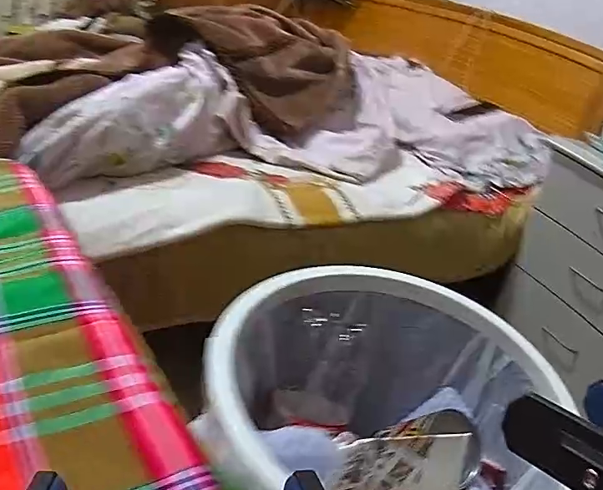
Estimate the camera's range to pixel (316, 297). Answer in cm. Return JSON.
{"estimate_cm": 37.0}

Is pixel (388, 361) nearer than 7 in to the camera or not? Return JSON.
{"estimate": false}

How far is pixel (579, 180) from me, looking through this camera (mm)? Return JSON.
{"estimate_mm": 953}

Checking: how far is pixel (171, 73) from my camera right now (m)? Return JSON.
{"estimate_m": 0.855}

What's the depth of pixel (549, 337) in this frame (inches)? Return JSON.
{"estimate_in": 40.9}

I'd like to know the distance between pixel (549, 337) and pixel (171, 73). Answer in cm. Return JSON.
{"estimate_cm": 92.7}

